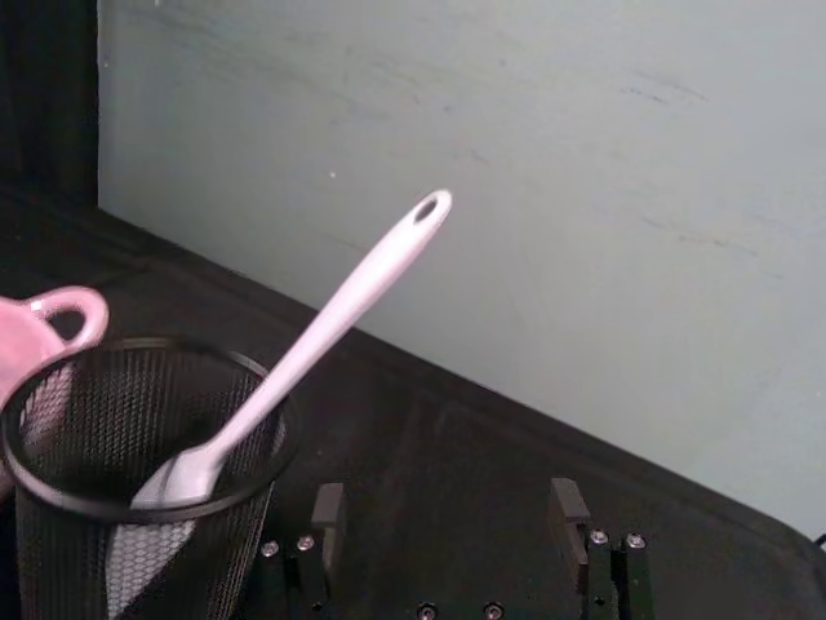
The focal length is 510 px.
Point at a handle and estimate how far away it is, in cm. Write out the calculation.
Position in the image: (403, 244)
Edges: (319, 312), (342, 334)
Apparent span = √((342 − 319)² + (334 − 312)²) = 32 px
Physical span ≈ 1.1 cm
Depth = focal length × physical span ÷ apparent span = 510 × 1.1 ÷ 32 = 17.5 cm
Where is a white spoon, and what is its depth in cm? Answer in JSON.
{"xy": [185, 481], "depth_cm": 17.9}
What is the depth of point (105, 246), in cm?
44.1
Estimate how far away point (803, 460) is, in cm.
67.5
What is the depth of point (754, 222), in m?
0.60
